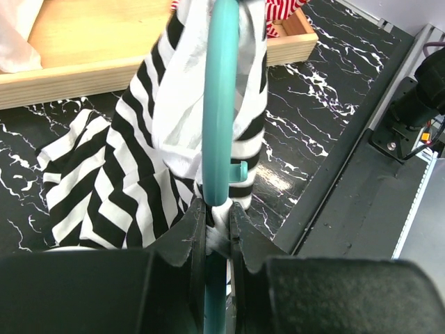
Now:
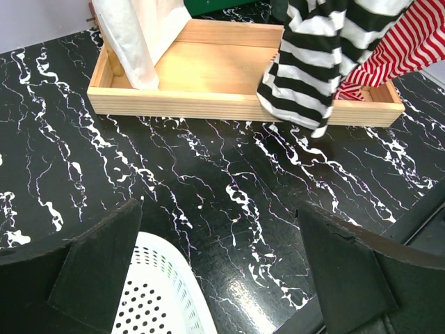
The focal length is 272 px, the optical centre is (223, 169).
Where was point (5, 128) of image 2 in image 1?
out of view
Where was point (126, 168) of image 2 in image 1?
[30, 172]
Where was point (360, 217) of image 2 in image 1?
[295, 159]
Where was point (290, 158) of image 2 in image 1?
hidden
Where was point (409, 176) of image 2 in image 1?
[333, 106]
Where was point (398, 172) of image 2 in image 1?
[323, 104]
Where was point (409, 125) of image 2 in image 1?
[325, 54]
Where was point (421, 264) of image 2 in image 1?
on the gripper
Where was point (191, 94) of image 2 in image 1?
[83, 66]
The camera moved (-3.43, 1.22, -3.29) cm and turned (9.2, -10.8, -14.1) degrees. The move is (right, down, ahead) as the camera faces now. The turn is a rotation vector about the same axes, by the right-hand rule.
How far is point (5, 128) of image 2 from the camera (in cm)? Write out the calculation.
In image 1: out of view, so can't triangulate
Estimated depth ≈ 45.8 cm
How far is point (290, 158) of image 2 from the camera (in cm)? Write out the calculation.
In image 1: hidden, so can't triangulate
Estimated depth ≈ 47.9 cm
